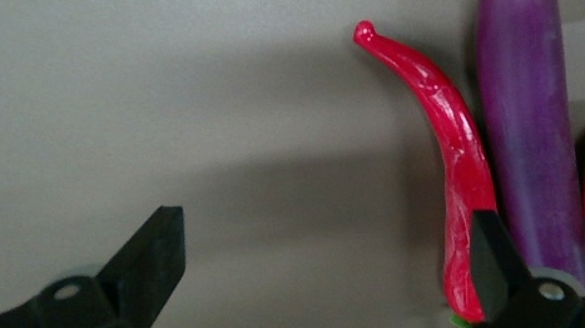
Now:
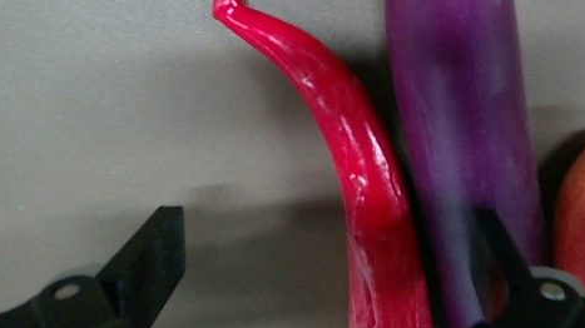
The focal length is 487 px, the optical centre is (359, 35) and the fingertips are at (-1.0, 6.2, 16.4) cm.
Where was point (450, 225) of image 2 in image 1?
[518, 179]
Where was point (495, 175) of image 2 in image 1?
[549, 146]
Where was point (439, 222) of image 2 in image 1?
[510, 176]
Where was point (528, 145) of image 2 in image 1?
[569, 127]
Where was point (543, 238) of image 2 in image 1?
[577, 188]
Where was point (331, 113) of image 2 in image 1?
[437, 106]
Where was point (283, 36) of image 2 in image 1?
[405, 56]
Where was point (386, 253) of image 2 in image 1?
[475, 198]
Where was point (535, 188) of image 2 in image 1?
[573, 155]
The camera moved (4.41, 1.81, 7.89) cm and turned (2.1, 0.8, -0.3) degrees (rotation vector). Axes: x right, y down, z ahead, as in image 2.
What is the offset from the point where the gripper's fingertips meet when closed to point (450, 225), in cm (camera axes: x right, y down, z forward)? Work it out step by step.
In image 1: (518, 179)
Lens distortion: small
Corrected for the turn = (518, 179) rotated by (-2.1, -0.8, 0.3) degrees = (512, 199)
Shift in x = 512 - 450 = 62 px
Pixels from centre = 512 - 359 = 153 px
Depth = (focal length · move right - pixels from centre · move ahead) / shift = (487 · 4.41 - 153 · 7.89) / 62 = (2147.67 - 1207.17) / 62 = 940.5 / 62 = 15.2 cm
Right of the camera = (x - centre x) · depth / focal length = (450 - 359) · 15.2 / 487 = 2.8 cm
Down from the camera = (y - centre y) · depth / focal length = (225 - 35) · 15.2 / 487 = 5.9 cm
From the fingertips = (right, down, depth) - fingertips = (2.8, 5.9, 15.2) - (-1.0, 6.2, 16.4) = (3.8, -0.3, -1.2) cm
Is that point where the fingertips would close? maybe
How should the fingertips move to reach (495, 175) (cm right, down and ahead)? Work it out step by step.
In image 1: (549, 146)
Lens distortion: small
Corrected for the turn = (549, 146) rotated by (-2.1, -0.8, 0.3) degrees = (542, 165)
Shift in x = 542 - 495 = 47 px
Pixels from centre = 542 - 359 = 183 px
Depth = (focal length · move right - pixels from centre · move ahead) / shift = (487 · 4.41 - 183 · 7.89) / 47 = (2147.67 - 1443.87) / 47 = 703.8 / 47 = 15.0 cm
Right of the camera = (x - centre x) · depth / focal length = (495 - 359) · 15.0 / 487 = 4.2 cm
Down from the camera = (y - centre y) · depth / focal length = (175 - 35) · 15.0 / 487 = 4.3 cm
From the fingertips = (right, down, depth) - fingertips = (4.2, 4.3, 15.0) - (-1.0, 6.2, 16.4) = (5.2, -1.9, -1.4) cm
Is that point where the fingertips would close? no
